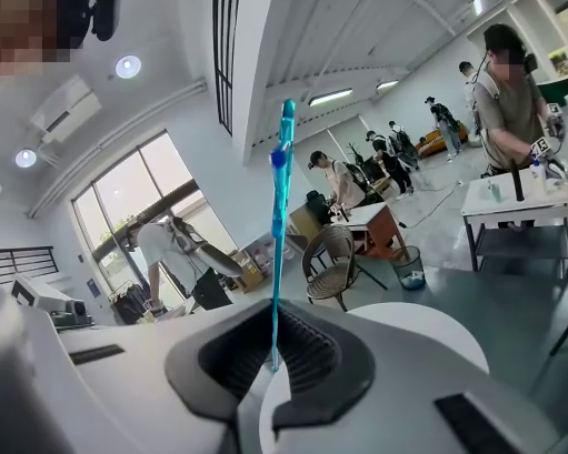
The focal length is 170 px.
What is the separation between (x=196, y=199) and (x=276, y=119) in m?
2.715

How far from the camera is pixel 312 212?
415.5 cm

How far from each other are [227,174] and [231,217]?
3.436 ft

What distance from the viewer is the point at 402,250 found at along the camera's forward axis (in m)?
1.167

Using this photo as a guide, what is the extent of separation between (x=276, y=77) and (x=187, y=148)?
2914mm

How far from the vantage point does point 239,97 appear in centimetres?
195.7

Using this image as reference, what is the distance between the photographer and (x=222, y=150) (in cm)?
380.5

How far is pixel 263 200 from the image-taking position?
3.996m

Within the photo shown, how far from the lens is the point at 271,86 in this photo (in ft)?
6.759

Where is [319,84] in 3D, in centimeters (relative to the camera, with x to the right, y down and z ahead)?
(71.0, -273.3, 259.0)

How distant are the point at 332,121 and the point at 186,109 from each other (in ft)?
14.216

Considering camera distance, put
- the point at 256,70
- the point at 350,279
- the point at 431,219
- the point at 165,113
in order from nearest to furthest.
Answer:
1. the point at 350,279
2. the point at 256,70
3. the point at 431,219
4. the point at 165,113

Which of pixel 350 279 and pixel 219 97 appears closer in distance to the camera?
pixel 350 279

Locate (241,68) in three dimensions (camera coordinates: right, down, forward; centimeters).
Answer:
(-48.9, -187.4, 147.1)

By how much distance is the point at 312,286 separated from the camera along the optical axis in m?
1.298

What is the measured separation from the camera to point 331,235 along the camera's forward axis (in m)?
1.362

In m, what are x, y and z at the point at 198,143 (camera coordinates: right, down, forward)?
(-2.164, -2.100, 3.667)

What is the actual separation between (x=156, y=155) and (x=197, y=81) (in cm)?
221.4

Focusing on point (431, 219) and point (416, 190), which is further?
point (416, 190)

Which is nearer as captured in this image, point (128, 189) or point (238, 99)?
point (238, 99)

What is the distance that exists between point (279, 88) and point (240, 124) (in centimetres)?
89.9

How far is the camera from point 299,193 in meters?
4.224

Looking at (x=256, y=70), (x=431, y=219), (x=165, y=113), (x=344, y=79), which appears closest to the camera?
(x=256, y=70)
